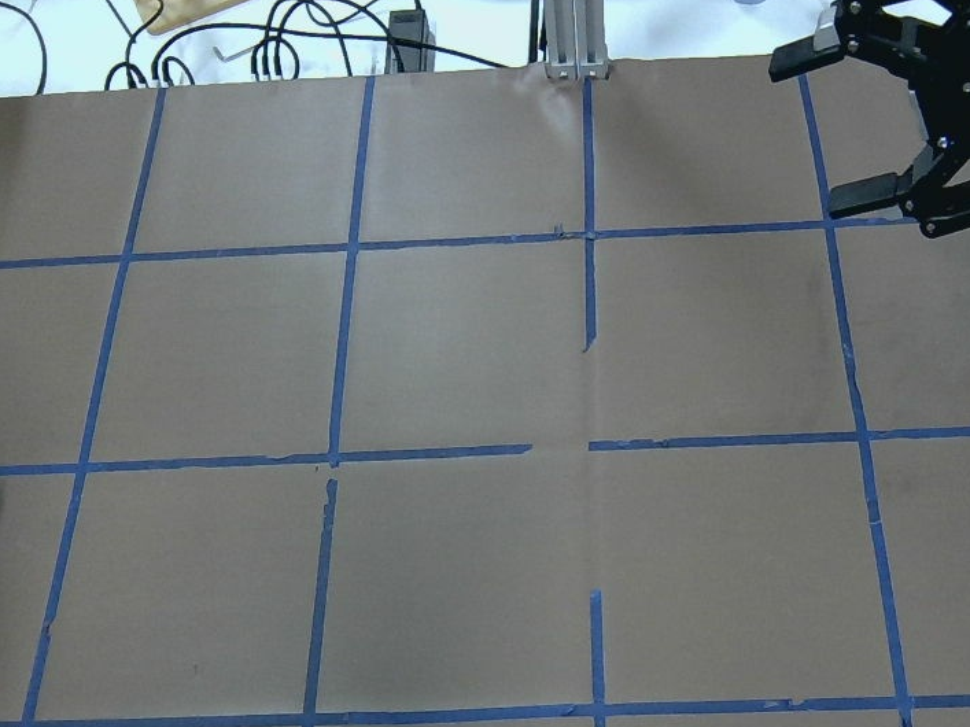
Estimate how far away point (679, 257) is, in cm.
96.3
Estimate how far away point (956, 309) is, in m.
0.916
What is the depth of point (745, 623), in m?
0.805
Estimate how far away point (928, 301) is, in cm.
92.7
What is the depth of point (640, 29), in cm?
121.0
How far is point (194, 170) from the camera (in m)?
1.046
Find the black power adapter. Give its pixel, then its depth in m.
(410, 45), 1.181 m
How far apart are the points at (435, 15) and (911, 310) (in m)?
0.725
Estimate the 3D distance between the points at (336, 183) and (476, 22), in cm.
34.7
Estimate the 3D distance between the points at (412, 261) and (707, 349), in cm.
31.6
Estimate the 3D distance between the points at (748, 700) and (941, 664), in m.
0.161
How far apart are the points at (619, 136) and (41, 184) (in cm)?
63.4
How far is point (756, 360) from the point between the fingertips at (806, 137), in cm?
40.4
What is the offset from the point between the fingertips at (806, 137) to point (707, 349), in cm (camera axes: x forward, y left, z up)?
40.0, -0.3, -6.7
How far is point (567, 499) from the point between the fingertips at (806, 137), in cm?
42.6
